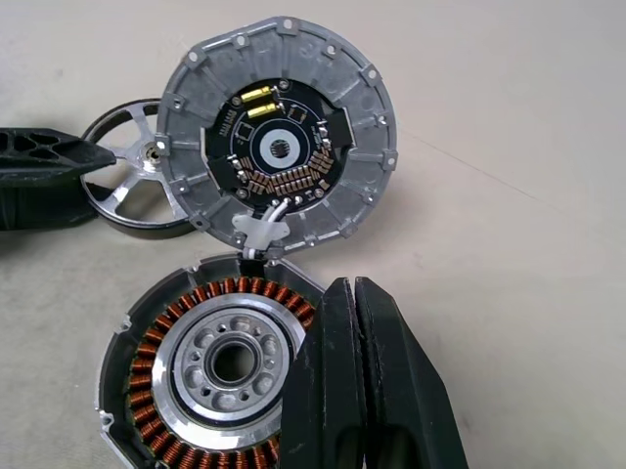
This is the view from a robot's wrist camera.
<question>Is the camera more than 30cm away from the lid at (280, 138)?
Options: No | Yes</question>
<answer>No</answer>
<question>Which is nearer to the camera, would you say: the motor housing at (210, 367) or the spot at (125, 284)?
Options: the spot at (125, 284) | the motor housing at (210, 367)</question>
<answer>the motor housing at (210, 367)</answer>
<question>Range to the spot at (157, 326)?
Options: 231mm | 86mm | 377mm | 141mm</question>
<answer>141mm</answer>
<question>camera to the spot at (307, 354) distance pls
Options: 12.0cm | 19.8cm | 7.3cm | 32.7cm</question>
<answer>7.3cm</answer>
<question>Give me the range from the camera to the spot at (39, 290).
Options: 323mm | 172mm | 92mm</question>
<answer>172mm</answer>
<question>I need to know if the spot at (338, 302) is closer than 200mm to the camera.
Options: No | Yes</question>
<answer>Yes</answer>
